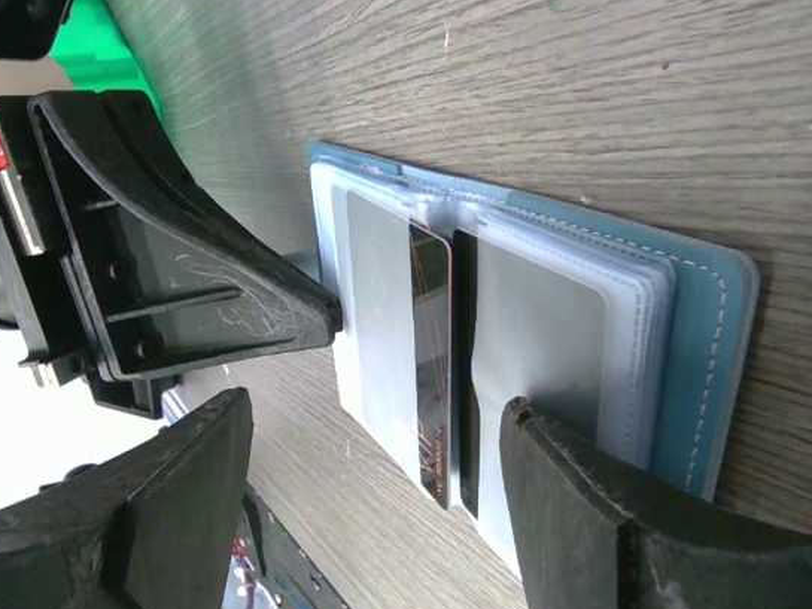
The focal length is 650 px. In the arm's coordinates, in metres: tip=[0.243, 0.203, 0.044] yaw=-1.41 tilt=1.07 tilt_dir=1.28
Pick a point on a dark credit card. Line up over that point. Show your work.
Dark credit card: at (434, 365)
Where the gripper would land: (473, 372)
Gap right in the picture ≈ -0.013 m
Gap up in the picture ≈ -0.004 m
Picture right, in the arm's axes = (cos(yaw), sin(yaw)) = (cos(-1.41), sin(-1.41)) = (0.160, -0.987)
Picture up, in the arm's axes = (-sin(yaw), cos(yaw)) = (0.987, 0.160)
Move = gap right × picture right + gap up × picture up = -0.013 × (0.160, -0.987) + (-0.004) × (0.987, 0.160) = (-0.006, 0.012) m
Target = tip + move = (0.243, 0.203) + (-0.006, 0.012) = (0.237, 0.215) m
Length of the move = √((-0.006)² + 0.012²) = 0.013 m
Lined up already (within 0.02 m)? 0.013 < 0.02, so yes
